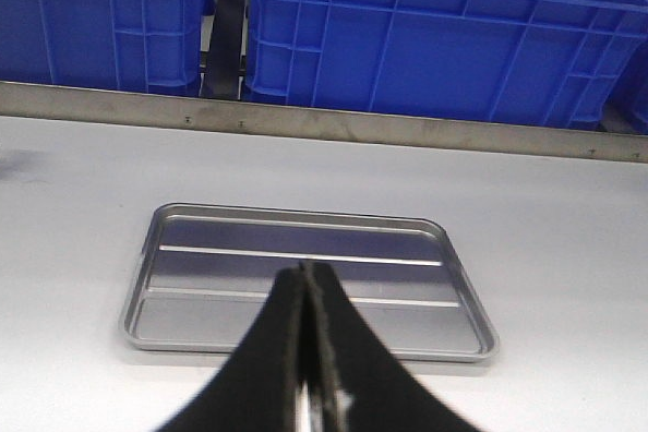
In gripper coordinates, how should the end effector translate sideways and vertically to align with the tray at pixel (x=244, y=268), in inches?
It's 1.6 inches to the left and 5.5 inches down.
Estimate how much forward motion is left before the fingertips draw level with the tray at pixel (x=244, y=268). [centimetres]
That'd be 23.8 centimetres.
